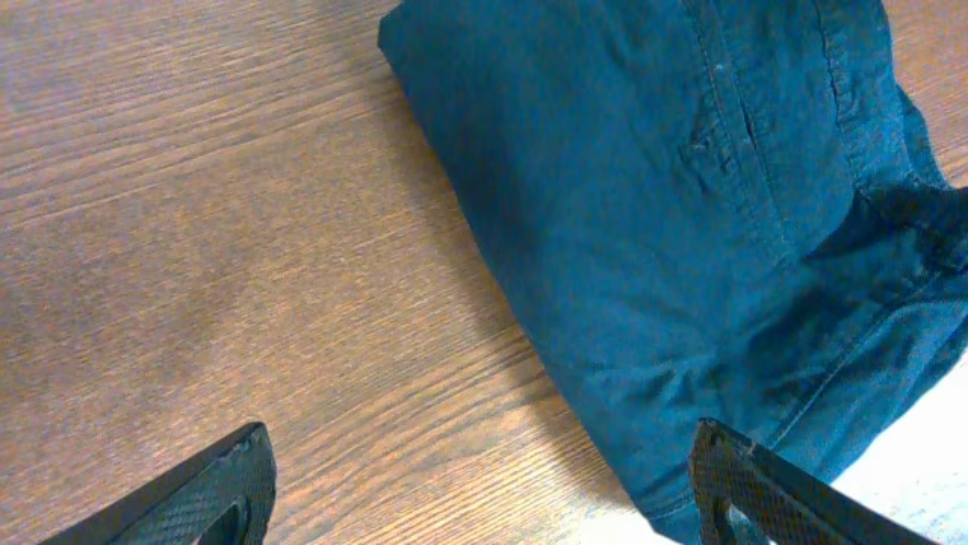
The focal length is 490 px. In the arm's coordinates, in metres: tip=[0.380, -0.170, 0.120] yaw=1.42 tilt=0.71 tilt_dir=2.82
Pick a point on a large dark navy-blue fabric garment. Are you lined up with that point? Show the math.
Large dark navy-blue fabric garment: pixel (717, 212)
Spot straight below the gripper: (441, 417)
Offset right in the picture ≈ 0.126 m
Offset up in the picture ≈ 0.094 m
Picture right, in the arm's axes = (cos(yaw), sin(yaw)) = (cos(1.42), sin(1.42)) = (0.150, 0.989)
Picture up, in the arm's axes = (-sin(yaw), cos(yaw)) = (-0.989, 0.150)
Move = offset right × picture right + offset up × picture up = 0.126 × (0.150, 0.989) + 0.094 × (-0.989, 0.150) = (-0.074, 0.139) m
Goal = tip + move = (0.380, -0.170) + (-0.074, 0.139) = (0.306, -0.031) m
Length of the move = √((-0.074)² + 0.139²) = 0.157 m
Lined up (within 0.02 m)? 0.157 ≥ 0.02, so no
